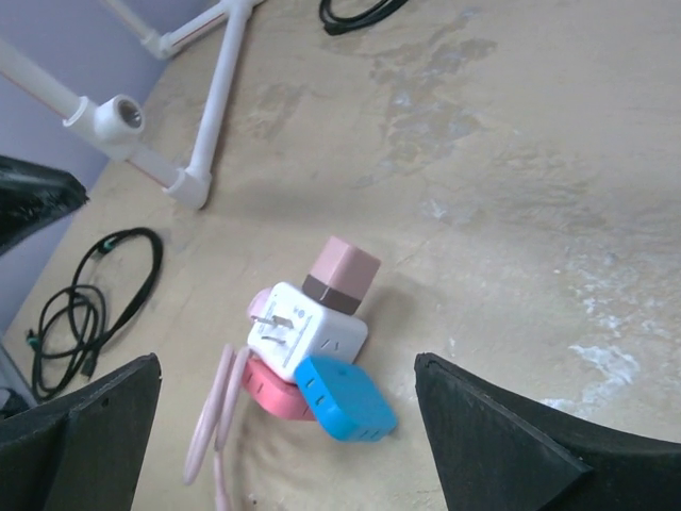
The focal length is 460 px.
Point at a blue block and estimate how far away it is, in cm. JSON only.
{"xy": [349, 407], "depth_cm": 26.9}
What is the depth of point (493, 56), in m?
0.392
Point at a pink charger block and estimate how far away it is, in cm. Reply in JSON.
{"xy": [277, 396], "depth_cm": 29.5}
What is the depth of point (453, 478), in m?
0.110
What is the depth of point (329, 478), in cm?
32.0
